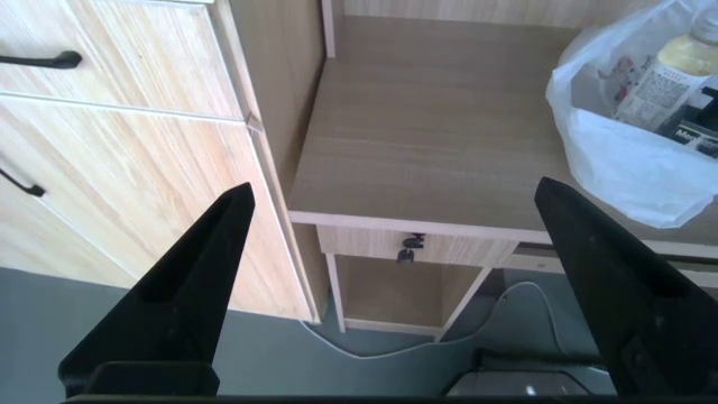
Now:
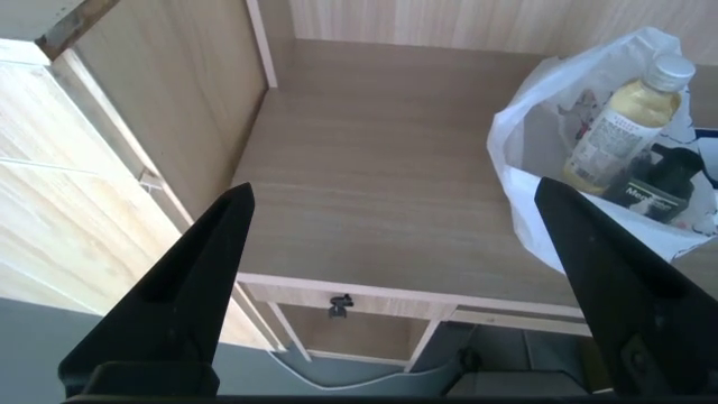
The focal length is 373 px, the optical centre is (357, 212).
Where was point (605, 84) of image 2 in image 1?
[643, 49]
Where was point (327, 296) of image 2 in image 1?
[395, 239]
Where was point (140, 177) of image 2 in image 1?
[247, 120]
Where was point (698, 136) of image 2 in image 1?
out of view
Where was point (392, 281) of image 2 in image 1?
[464, 219]
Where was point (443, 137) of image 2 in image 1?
[493, 100]
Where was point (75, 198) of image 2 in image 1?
[176, 146]
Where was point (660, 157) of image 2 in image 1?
[710, 99]
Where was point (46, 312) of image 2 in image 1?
[85, 290]
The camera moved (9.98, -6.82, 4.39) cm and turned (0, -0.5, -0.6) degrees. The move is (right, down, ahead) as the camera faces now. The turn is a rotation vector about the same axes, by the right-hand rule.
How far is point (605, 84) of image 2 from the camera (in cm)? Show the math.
Match in image 1: (643, 49)
Lens distortion: small
With the camera's turn undone = (643, 49) rotated by (0, 0.5, 0.6) degrees = (650, 51)
Disparity in x = 650 - 605 = 45 px
Pixels from centre = 650 - 357 = 293 px
Depth = (focal length * move right - pixels from centre * move ahead) / disparity = (373 * 9.98 - 293 * 4.39) / 45 = (3722.54 - 1286.27) / 45 = 2436.27 / 45 = 54.1 cm
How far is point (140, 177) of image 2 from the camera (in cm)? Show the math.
Match in image 1: (247, 120)
Lens distortion: small
With the camera's turn undone = (247, 120) rotated by (0, 0.5, 0.6) degrees = (251, 119)
Disparity in x = 251 - 140 = 111 px
Pixels from centre = 251 - 357 = -106 px
Depth = (focal length * move right - pixels from centre * move ahead) / disparity = (373 * 9.98 - (-106) * 4.39) / 111 = (3722.54 - (-465.34)) / 111 = 4187.88 / 111 = 37.7 cm
